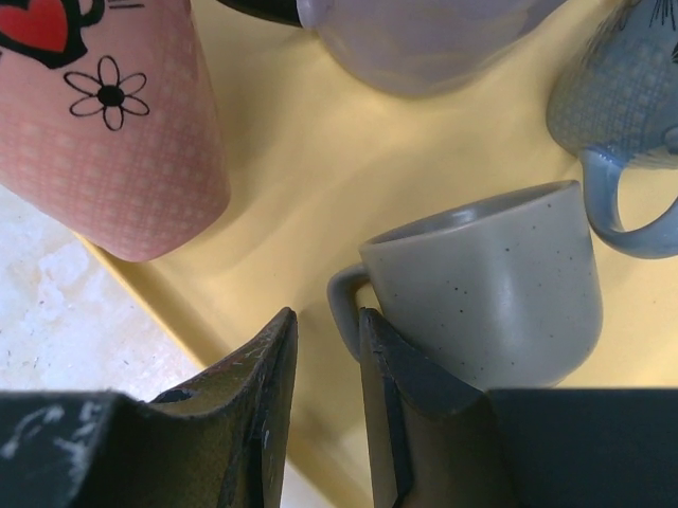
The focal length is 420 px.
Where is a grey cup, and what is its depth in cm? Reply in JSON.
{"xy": [488, 285], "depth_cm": 9.9}
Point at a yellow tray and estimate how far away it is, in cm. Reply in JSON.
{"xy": [337, 161], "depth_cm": 16.0}
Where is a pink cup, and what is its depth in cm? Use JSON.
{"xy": [111, 140], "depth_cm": 8.8}
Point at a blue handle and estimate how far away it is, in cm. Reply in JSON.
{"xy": [655, 240], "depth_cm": 10.8}
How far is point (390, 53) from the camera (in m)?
0.13
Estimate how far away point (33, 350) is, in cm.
15.0
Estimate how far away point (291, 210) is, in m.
0.16
